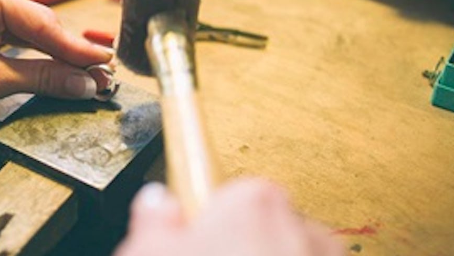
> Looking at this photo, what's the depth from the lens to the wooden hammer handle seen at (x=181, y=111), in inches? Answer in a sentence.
The camera sees the wooden hammer handle seen at (x=181, y=111) at a depth of 23.2 in.
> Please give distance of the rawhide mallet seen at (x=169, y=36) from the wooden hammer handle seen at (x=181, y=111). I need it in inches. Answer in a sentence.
In the real scene, the rawhide mallet seen at (x=169, y=36) and the wooden hammer handle seen at (x=181, y=111) are separated by 2.3 in, point to point.
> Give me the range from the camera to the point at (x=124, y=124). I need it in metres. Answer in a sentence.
The distance from the camera to the point at (x=124, y=124) is 0.702 m.
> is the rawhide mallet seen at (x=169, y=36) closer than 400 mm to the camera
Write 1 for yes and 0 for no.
0
